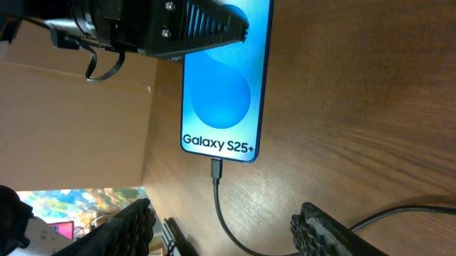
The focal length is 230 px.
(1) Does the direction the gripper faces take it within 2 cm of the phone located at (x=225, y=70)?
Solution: no
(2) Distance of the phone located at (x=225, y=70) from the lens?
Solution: 19.5 cm
